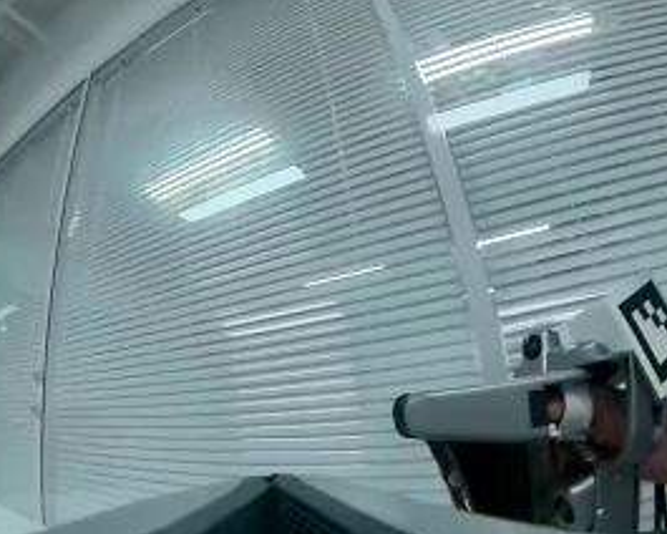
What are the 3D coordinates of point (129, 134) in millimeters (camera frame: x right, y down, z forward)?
(-634, -437, 1073)

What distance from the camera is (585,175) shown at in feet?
1.875

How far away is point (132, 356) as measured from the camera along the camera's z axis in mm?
788

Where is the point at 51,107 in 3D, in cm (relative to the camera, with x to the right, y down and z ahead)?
(-125.6, -77.2, 138.8)

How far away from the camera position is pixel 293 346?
0.658 meters

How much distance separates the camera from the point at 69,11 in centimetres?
185.3

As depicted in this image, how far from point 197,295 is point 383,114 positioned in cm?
53.4

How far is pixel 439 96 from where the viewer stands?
0.701 metres

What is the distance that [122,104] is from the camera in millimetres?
1161

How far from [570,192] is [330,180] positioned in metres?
0.416

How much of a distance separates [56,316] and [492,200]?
114.5 cm

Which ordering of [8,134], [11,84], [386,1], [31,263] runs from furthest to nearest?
[11,84], [8,134], [31,263], [386,1]

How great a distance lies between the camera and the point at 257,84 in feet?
2.974

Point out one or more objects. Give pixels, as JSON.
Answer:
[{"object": "slatted glass wall", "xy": [278, 240]}]

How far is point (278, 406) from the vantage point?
63.1 centimetres

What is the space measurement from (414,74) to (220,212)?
49.4cm

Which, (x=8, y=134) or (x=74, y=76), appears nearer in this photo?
(x=74, y=76)

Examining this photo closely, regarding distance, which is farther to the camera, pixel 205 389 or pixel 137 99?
pixel 137 99
